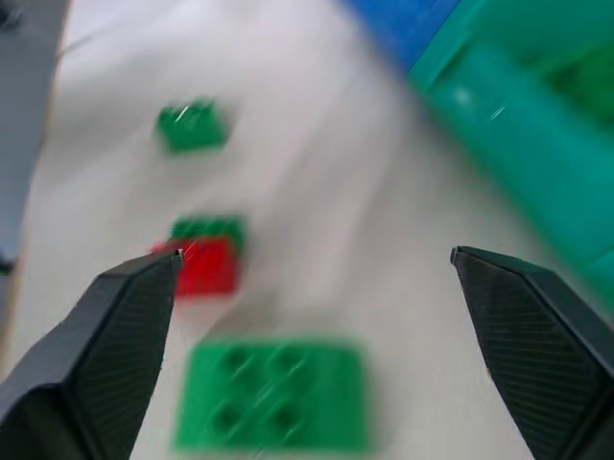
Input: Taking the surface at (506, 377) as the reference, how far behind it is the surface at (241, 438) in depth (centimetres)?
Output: ~2.5 cm
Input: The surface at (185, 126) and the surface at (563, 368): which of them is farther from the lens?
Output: the surface at (185, 126)
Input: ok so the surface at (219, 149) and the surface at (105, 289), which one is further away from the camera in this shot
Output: the surface at (219, 149)
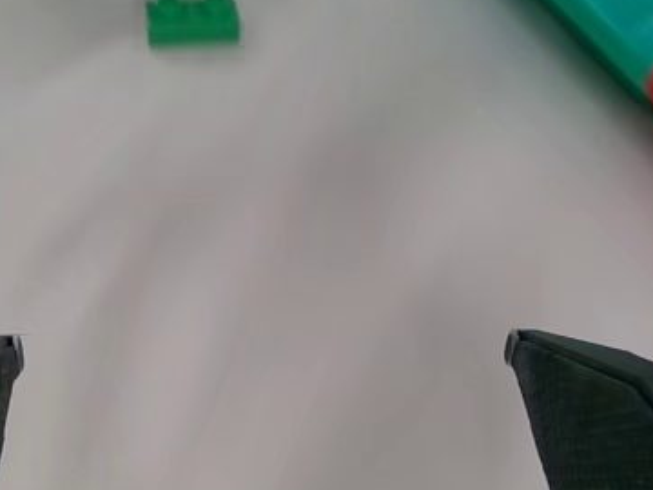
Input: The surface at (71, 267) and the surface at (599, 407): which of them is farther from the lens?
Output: the surface at (71, 267)
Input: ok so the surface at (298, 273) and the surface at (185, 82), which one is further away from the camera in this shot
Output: the surface at (185, 82)
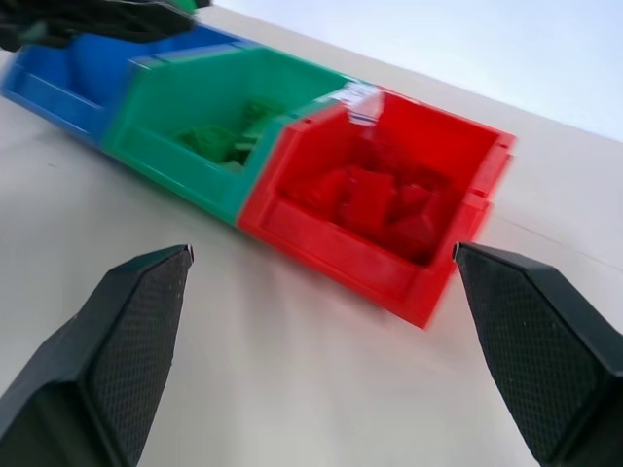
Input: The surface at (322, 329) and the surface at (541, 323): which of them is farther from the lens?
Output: the surface at (322, 329)
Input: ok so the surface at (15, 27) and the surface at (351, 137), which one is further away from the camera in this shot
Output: the surface at (351, 137)
